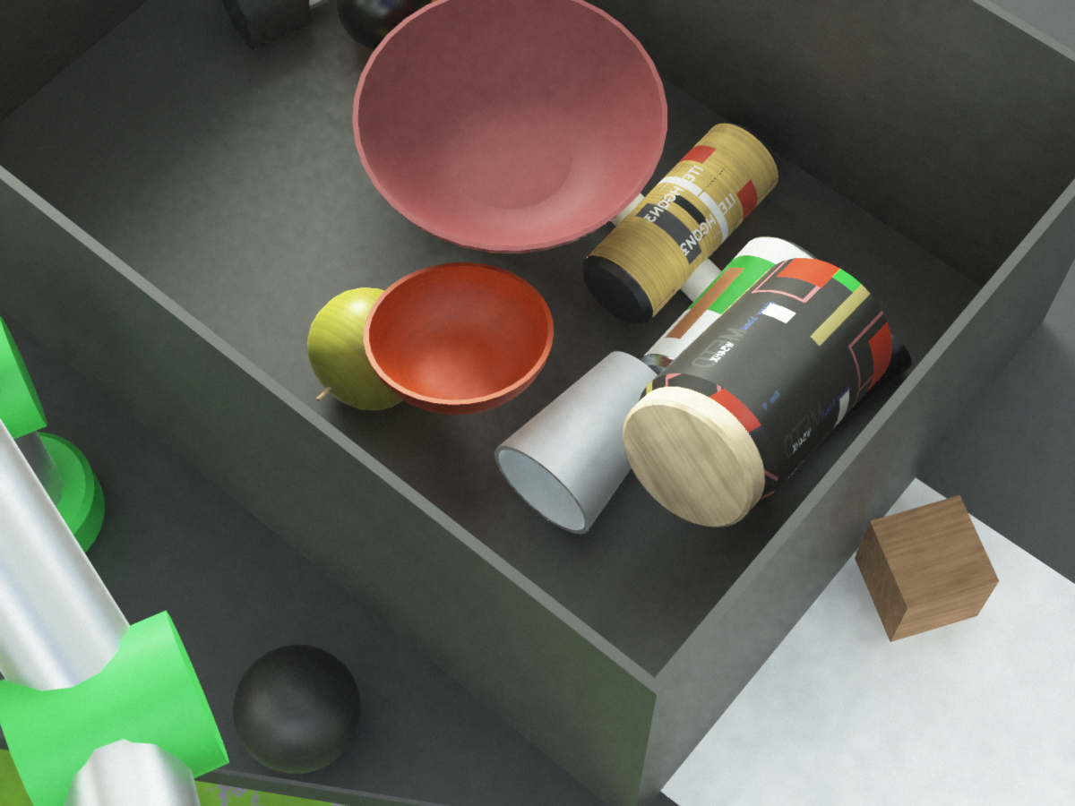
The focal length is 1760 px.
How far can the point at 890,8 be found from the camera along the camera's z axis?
95.2cm

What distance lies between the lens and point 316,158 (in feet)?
3.689

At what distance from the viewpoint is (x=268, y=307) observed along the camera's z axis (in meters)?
1.074

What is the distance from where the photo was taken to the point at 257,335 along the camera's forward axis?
3.493 ft

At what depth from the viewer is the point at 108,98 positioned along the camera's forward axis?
1.146m

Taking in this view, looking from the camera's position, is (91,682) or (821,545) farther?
(821,545)

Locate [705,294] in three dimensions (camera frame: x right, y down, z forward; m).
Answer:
(0.096, -0.062, 1.009)

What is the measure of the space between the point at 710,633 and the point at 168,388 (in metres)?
0.339

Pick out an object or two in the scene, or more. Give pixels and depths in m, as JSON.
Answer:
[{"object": "ball", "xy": [296, 708], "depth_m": 0.893}, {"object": "bowl", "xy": [510, 121], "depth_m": 1.028}]

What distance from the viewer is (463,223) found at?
3.257 feet

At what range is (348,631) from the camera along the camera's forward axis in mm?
981

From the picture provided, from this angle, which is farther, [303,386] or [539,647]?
[303,386]

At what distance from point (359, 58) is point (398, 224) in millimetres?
133

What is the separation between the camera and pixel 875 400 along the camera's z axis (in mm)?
1043

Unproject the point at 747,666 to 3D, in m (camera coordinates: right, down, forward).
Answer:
(0.110, 0.138, 0.922)

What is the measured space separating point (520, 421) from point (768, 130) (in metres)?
0.252

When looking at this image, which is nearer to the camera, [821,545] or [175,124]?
[821,545]

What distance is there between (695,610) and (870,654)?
99 mm
